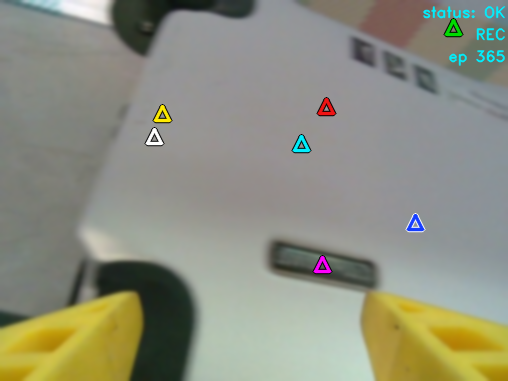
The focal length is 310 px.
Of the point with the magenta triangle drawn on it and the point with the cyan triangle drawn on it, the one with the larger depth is the point with the cyan triangle drawn on it.
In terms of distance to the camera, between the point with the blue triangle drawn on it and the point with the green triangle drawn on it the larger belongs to the point with the green triangle drawn on it.
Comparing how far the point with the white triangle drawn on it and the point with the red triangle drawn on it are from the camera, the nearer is the point with the white triangle drawn on it.
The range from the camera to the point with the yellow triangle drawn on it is 6.2 inches.
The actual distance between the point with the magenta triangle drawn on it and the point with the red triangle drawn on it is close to 3.9 inches.
